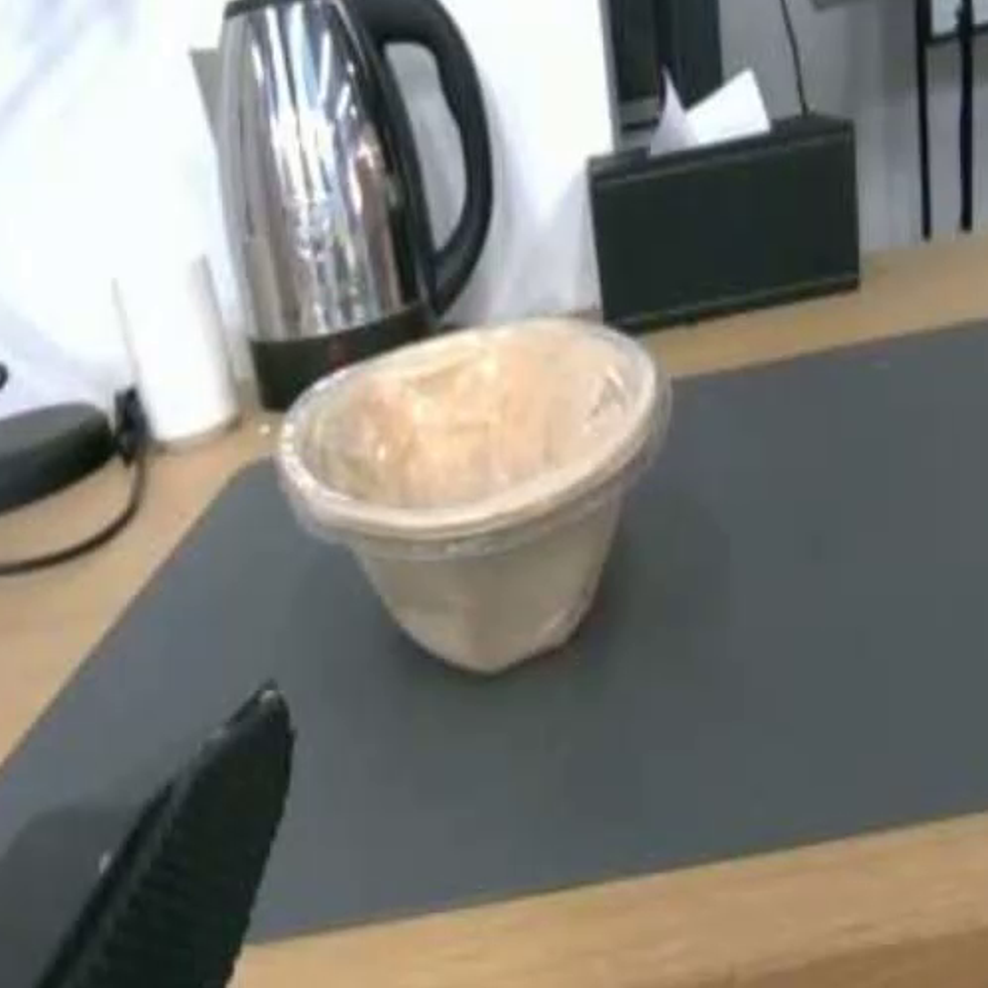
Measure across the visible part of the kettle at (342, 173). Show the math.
Actual size ≈ 20.0 cm
Edge pixels: (223, 194), (491, 149)
Apparent size = √((491 − 223)² + (194 − 149)²) = 272 px
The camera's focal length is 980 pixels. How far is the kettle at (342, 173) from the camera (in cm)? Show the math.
Distance = focal length × actual size ÷ apparent size = 980 × 20.0 ÷ 272 = 72.1 cm
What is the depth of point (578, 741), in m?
0.314
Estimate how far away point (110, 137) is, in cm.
81.3
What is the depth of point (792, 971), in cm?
22.3
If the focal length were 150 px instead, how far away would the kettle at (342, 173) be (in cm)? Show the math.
Distance = focal length × actual size ÷ apparent size = 150 × 20.0 ÷ 272 = 11.0 cm
